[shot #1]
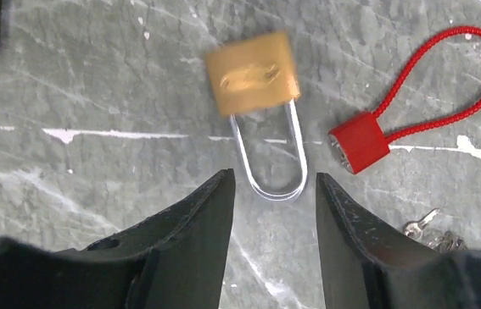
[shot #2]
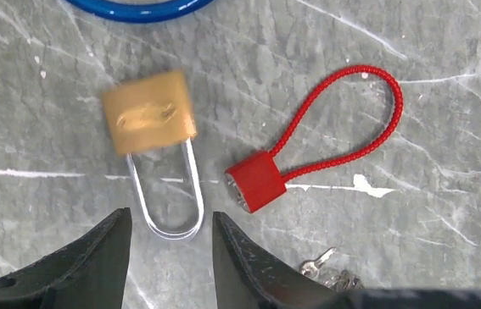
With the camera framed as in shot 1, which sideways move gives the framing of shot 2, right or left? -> Right
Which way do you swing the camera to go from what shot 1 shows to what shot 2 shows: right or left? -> Right
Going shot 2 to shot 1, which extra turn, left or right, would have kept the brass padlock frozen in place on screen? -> Right
